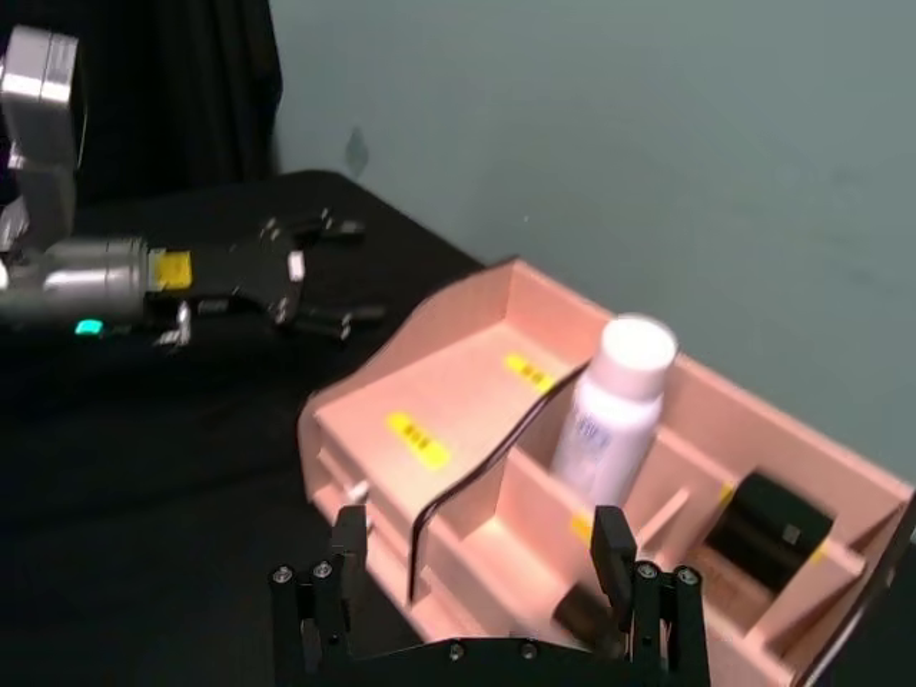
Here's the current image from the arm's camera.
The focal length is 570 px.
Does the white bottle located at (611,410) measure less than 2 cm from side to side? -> no
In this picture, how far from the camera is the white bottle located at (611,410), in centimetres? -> 26.5
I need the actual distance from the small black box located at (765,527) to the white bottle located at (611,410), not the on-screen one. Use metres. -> 0.080
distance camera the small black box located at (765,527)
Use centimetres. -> 24.1
